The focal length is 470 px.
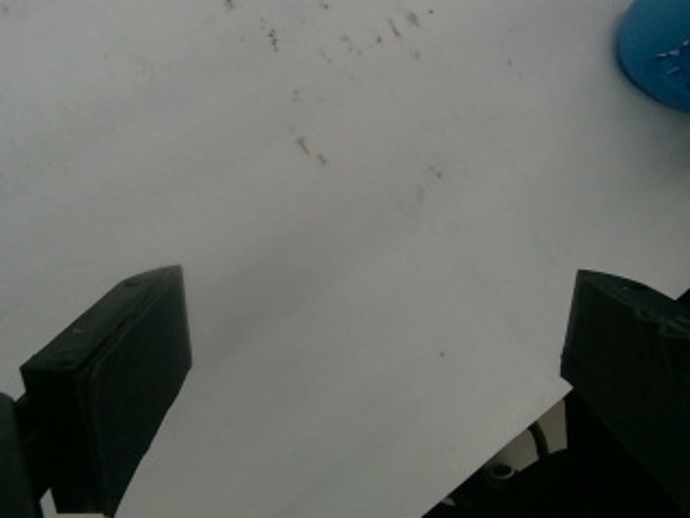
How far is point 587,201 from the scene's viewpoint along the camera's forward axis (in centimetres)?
22.9

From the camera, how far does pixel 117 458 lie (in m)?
0.07

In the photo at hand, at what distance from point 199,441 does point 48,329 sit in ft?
0.23

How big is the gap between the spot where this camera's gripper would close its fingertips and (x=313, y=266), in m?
0.08

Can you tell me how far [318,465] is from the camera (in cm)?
19.4

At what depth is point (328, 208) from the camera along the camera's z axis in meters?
0.20

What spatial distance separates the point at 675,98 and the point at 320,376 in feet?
0.70

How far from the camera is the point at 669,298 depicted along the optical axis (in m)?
0.08

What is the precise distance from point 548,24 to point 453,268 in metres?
0.13

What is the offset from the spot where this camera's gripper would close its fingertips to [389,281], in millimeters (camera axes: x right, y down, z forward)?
(13, 2, 89)

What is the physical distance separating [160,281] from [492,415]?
6.92 inches

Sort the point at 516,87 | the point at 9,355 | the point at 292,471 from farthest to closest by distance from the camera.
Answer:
the point at 516,87 > the point at 292,471 > the point at 9,355

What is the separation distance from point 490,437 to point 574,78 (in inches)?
6.85

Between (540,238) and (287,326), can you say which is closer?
(287,326)

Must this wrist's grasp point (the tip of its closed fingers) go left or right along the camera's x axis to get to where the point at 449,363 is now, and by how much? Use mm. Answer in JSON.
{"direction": "right", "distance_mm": 41}

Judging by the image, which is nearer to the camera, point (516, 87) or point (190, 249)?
point (190, 249)

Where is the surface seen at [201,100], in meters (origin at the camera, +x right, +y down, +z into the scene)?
(-0.057, -0.063, 0.183)

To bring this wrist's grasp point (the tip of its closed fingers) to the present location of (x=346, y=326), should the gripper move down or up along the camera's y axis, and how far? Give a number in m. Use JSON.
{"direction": "down", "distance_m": 0.021}

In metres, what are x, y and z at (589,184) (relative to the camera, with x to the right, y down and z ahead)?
(0.118, -0.036, 0.230)

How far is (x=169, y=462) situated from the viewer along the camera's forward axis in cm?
17.9

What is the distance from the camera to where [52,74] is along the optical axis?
16.9 cm

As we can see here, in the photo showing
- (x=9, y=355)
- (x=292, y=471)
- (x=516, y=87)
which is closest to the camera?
(x=9, y=355)

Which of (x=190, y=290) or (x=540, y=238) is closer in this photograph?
(x=190, y=290)

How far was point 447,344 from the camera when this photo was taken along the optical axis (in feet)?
0.69

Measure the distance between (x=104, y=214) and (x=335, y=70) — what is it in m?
0.11

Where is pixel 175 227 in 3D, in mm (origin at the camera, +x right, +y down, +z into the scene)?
(-66, -12, 180)

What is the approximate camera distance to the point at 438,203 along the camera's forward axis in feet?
0.69
